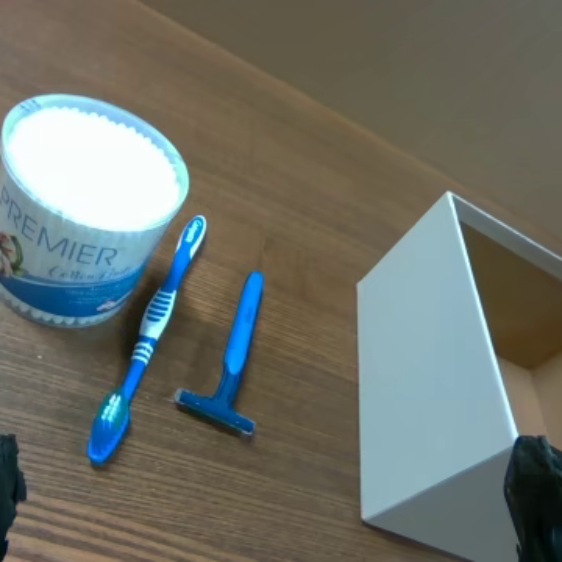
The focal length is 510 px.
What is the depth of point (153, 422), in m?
0.24
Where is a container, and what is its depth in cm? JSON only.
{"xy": [66, 266], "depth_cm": 21.7}
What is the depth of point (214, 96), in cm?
48.0
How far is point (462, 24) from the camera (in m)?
0.53
